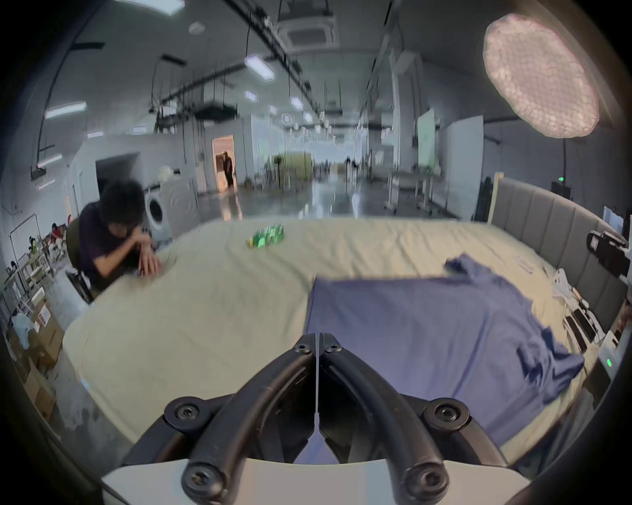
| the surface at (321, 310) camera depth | 39.3 centimetres |
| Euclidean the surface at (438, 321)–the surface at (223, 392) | 43.5 centimetres |
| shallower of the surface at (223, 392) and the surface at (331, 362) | the surface at (331, 362) |
